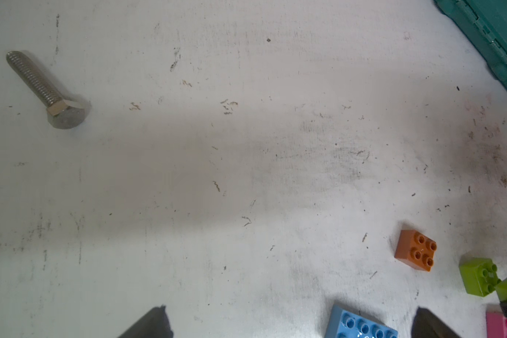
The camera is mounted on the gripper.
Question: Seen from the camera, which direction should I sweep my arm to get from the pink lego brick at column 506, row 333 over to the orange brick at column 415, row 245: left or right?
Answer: left

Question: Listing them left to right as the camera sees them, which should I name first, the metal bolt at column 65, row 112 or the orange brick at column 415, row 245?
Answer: the metal bolt

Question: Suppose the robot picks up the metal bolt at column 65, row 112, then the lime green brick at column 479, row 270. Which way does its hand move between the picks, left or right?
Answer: right

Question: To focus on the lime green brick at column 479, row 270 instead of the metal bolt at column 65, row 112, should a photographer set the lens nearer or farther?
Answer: farther

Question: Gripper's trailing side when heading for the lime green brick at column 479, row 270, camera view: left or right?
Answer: left

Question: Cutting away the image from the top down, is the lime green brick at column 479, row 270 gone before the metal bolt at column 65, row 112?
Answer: no

